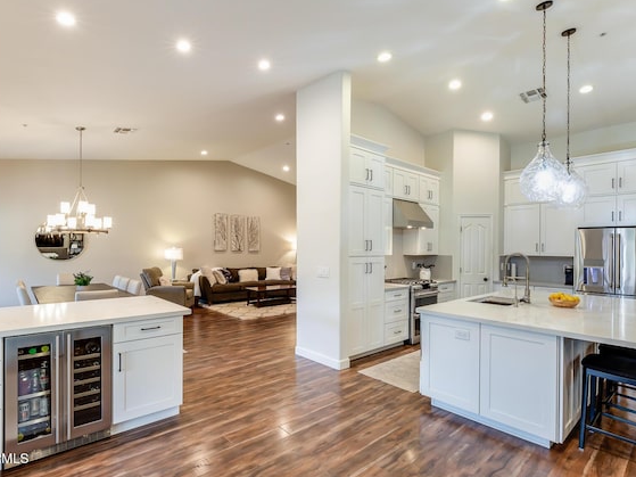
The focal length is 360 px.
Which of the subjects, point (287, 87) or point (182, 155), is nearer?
point (287, 87)

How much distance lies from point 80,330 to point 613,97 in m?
6.97

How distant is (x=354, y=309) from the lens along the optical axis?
4.51 metres

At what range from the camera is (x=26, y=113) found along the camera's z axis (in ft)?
15.2

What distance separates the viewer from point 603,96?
17.0 ft

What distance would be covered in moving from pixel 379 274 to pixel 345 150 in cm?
172

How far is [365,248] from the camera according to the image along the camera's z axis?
15.4 ft

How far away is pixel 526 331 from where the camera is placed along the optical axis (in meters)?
2.70

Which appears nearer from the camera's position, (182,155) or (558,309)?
(558,309)

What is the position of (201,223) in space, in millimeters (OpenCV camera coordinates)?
(-3168, -406, 9730)

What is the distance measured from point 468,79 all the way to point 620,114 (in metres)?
2.73

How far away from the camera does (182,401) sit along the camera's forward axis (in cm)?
302

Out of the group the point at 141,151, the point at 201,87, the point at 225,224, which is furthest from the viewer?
the point at 225,224

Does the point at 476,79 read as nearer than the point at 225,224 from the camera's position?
Yes

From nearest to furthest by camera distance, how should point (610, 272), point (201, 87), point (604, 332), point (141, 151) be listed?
point (604, 332) → point (201, 87) → point (610, 272) → point (141, 151)

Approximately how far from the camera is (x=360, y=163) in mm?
4630

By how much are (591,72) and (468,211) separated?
2.55 metres

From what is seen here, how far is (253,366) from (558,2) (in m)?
4.84

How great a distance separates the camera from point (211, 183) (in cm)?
989

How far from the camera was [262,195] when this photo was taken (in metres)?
10.9

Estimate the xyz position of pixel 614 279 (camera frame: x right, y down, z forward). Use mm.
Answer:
(4237, 583, 5235)

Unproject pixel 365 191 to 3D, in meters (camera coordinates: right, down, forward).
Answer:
(0.62, -0.61, 4.71)

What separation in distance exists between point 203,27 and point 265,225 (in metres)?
8.08
